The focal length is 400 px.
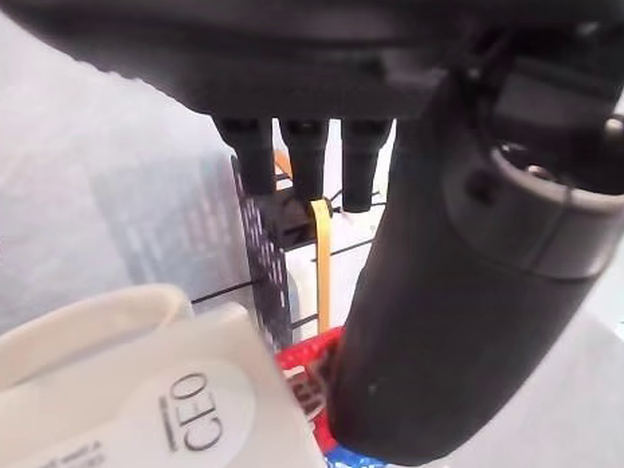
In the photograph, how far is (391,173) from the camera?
68mm

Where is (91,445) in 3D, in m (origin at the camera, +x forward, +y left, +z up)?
(0.078, 0.041, -0.040)

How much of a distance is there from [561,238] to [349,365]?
5.1cm

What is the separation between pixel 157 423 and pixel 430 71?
0.255 ft

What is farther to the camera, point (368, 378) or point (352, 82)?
point (368, 378)

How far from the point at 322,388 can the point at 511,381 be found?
4.7 centimetres

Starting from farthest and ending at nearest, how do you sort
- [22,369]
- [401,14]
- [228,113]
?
[22,369], [228,113], [401,14]

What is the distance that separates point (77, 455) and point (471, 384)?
7.3 cm

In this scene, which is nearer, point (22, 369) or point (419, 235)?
point (419, 235)

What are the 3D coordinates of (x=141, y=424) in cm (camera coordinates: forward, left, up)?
(7.9, 3.2, -3.6)

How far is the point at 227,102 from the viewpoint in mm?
68

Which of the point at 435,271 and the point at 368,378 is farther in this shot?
the point at 368,378

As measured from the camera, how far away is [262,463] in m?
0.08

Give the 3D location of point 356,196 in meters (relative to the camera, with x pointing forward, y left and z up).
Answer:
(0.160, -0.018, 0.015)

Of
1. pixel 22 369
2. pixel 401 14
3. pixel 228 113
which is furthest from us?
pixel 22 369

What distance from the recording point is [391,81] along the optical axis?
5.9 cm

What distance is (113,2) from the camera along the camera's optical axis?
0.168 ft

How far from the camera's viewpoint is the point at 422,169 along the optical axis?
0.06 metres

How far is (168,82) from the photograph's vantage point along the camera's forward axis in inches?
2.54

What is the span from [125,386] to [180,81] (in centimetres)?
5.9

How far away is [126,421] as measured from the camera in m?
0.08

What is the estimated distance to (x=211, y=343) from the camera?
0.295ft

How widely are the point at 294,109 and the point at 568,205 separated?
1.71 inches
